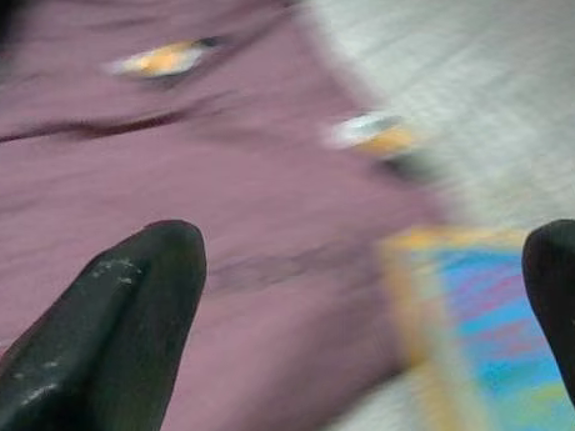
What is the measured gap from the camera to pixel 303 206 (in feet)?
1.137

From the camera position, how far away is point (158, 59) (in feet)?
2.149

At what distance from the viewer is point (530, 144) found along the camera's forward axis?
513 millimetres

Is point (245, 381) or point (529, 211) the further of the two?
point (529, 211)

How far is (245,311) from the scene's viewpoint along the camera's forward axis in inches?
10.06

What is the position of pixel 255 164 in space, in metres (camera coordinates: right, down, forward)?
(-0.027, -0.044, 0.447)

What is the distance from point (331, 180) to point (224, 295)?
0.185 meters

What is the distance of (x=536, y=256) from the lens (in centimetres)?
9.3

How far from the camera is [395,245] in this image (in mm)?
335

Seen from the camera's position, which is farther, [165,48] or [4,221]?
[165,48]

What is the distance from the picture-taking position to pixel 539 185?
454 mm

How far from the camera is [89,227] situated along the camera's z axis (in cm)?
38.5

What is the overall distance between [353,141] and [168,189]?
0.574 ft

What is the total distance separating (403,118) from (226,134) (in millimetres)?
201

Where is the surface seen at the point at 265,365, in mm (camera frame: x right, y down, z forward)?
(-10, 69, 235)

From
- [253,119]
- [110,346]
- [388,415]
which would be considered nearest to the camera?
[110,346]

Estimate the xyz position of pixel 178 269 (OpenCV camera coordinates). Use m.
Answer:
(-0.019, 0.009, 0.091)

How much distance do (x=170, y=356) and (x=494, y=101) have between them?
0.596 m

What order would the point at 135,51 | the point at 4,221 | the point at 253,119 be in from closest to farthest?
the point at 4,221, the point at 253,119, the point at 135,51

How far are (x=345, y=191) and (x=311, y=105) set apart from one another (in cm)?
16.2

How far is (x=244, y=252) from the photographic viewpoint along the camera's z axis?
0.295 m

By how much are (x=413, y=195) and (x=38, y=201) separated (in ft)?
0.968
